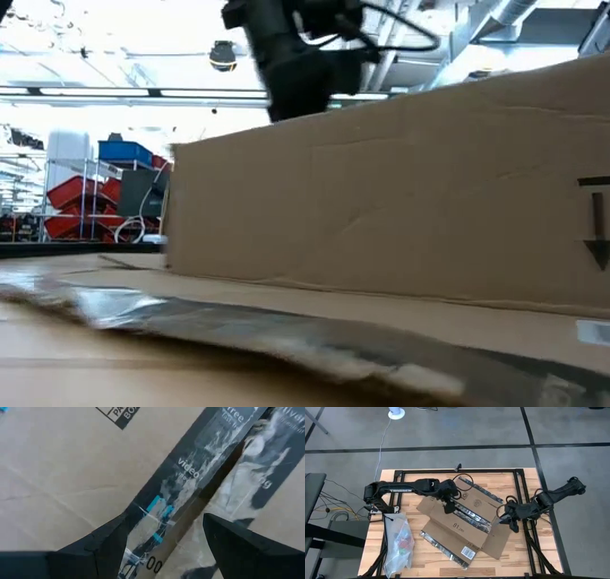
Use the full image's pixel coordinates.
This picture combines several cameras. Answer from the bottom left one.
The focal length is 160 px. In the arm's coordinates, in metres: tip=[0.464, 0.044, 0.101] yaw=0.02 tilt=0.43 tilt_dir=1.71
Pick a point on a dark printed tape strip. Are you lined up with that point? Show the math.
Dark printed tape strip: at (177, 465)
Going straight down, the gripper lands at: (167, 521)
Error right in the image ≈ 0.007 m
Error up in the image ≈ 0.040 m
Image right, in the arm's axes = (cos(yaw), sin(yaw)) = (cos(0.02), sin(0.02)) = (1.000, 0.020)
Image up, in the arm's axes = (-sin(yaw), cos(yaw)) = (-0.020, 1.000)
Move = error right · image right + error up · image up = 0.007 · (1.000, 0.020) + 0.040 · (-0.020, 1.000) = (0.006, 0.040) m
Target = tip + move = (0.464, 0.044) + (0.006, 0.040) = (0.470, 0.084) m
Distance to move = √(0.006² + 0.040²) = 0.040 m
Lined up (within 0.02 m)? 0.040 ≥ 0.02, so no
